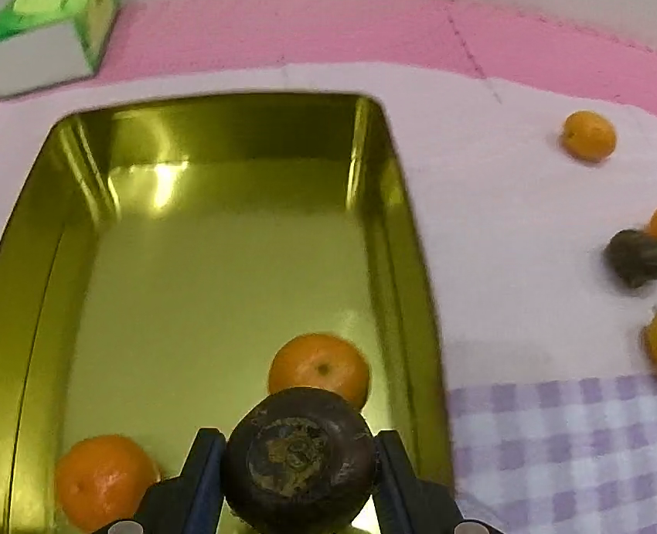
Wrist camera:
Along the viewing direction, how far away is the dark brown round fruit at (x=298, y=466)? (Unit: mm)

about 101 mm

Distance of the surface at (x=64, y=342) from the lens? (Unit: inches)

about 7.8 in

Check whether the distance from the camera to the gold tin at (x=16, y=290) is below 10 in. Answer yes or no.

yes

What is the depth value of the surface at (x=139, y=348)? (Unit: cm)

about 20.0 cm

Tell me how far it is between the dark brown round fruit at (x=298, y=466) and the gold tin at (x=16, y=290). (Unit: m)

about 0.160 m

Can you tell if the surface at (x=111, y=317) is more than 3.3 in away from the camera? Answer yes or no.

yes

